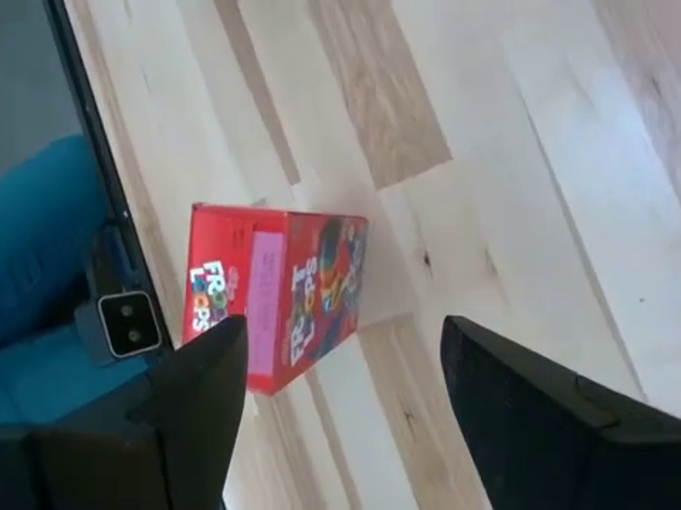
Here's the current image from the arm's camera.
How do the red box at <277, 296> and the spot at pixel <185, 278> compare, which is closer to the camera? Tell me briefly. The red box at <277, 296>.
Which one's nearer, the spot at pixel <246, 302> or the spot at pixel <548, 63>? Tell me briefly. Going with the spot at pixel <246, 302>.
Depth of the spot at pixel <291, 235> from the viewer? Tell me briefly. Close to 174mm.
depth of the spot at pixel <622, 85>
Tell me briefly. Estimated at 237mm.
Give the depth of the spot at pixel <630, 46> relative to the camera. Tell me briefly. It's about 235mm away.
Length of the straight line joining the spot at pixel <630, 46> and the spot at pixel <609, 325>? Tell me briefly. Around 138mm, point to point.
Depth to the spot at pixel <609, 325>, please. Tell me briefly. Depth: 241mm.
